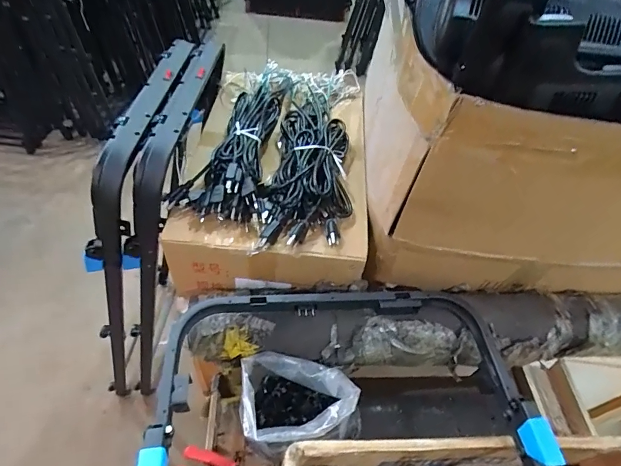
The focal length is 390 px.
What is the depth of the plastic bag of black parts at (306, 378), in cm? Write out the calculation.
Edge pixels: (240, 403), (357, 403)
True size: about 19.4 cm
Size in pixels = 357 - 240 = 117 px
Depth = focal length * true size / size in pixels = 390 * 19.4 / 117 = 64.7 cm
